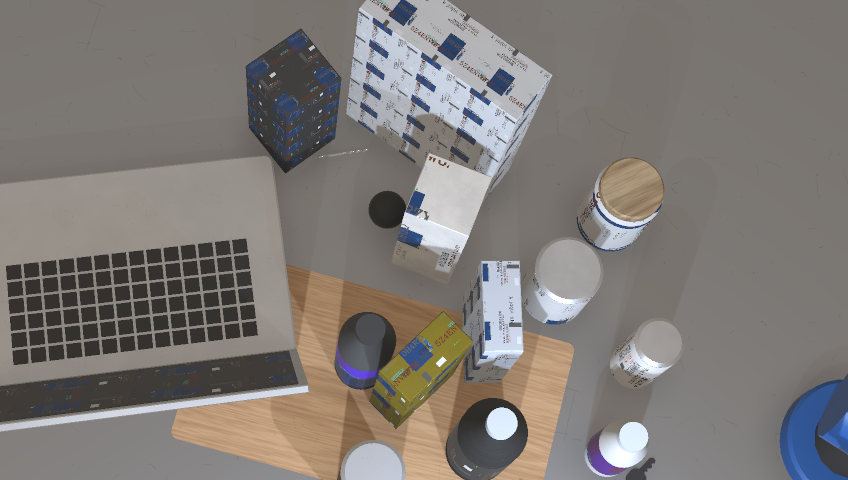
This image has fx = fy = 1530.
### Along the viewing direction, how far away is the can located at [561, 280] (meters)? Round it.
1.6 meters.

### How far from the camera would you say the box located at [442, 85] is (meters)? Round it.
1.5 meters.

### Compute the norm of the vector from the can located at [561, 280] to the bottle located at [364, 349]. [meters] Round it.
0.2 meters.

